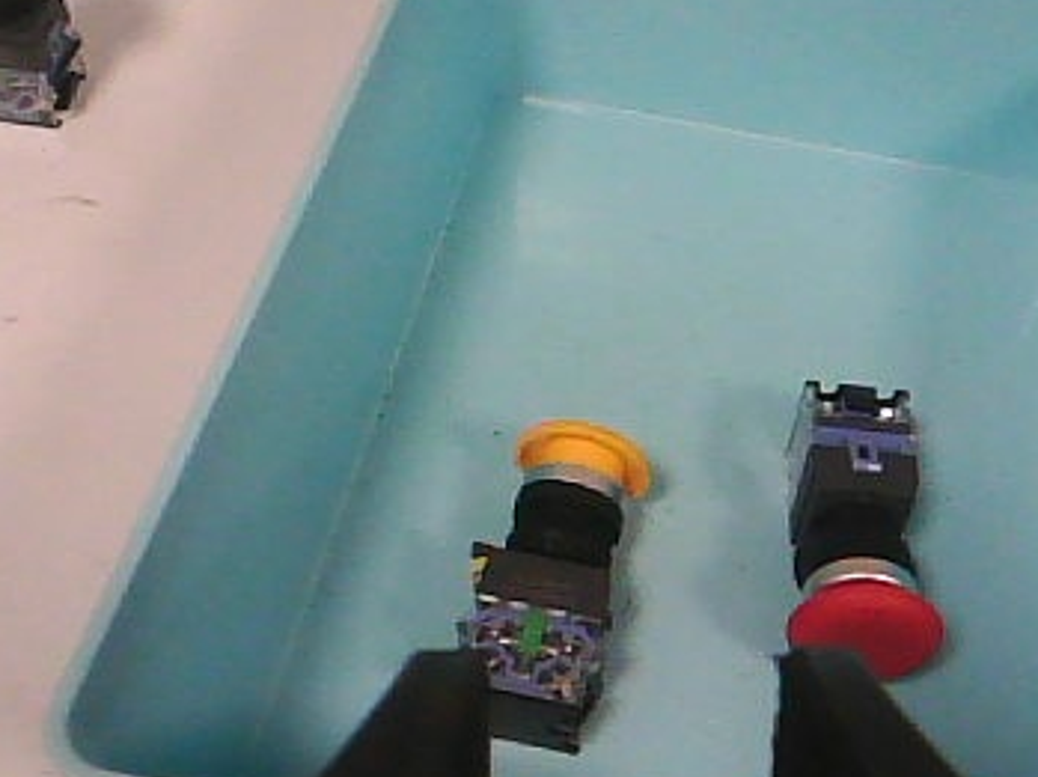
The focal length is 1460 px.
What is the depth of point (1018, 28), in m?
0.461
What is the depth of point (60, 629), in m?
0.385
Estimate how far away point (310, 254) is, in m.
0.351
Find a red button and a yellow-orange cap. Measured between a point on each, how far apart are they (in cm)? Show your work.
Red button: at (884, 623), depth ≈ 35.9 cm
Yellow-orange cap: at (566, 439), depth ≈ 38.8 cm
Difference across the image ≈ 9.1 cm
Depth difference = 38.8 − 35.9 = 2.9 cm
Total distance = √(difference across the image² + depth difference²) = √(9.1² + 2.9²) = 9.6 cm
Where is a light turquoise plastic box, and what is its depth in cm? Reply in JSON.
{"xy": [706, 132], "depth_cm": 51.0}
